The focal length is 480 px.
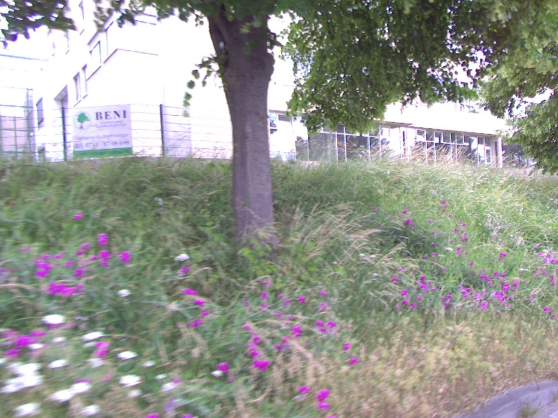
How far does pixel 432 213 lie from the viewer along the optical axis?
8.62 m

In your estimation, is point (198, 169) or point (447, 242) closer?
point (198, 169)

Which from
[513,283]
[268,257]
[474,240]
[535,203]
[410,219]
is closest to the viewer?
[268,257]

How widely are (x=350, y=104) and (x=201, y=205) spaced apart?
3.19m

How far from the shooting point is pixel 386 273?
17.8ft

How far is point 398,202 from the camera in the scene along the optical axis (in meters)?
8.64

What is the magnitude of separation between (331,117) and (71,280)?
6588 millimetres

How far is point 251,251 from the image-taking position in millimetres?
5063

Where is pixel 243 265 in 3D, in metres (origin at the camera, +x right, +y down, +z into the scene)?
(-0.37, 0.57, 5.04)

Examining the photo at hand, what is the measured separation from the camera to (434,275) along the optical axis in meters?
5.83

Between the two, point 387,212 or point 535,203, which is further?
point 535,203

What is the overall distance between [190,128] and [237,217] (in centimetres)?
255

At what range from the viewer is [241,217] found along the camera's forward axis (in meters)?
5.36

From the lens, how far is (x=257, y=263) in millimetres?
5049

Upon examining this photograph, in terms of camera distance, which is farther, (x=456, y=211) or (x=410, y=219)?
(x=456, y=211)

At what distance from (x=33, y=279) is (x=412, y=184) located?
27.0 feet

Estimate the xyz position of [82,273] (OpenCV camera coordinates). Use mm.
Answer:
(-1488, 473, 3685)

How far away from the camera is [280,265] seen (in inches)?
190

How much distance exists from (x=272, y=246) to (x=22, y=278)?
7.51 ft

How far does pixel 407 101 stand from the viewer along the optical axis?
658 centimetres

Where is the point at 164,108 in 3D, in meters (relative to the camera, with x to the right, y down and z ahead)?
(-3.30, -2.81, 13.94)

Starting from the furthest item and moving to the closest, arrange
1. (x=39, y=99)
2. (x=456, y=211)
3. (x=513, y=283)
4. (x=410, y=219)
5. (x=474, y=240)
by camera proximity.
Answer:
(x=39, y=99) → (x=456, y=211) → (x=474, y=240) → (x=410, y=219) → (x=513, y=283)

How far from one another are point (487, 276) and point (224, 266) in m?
3.26
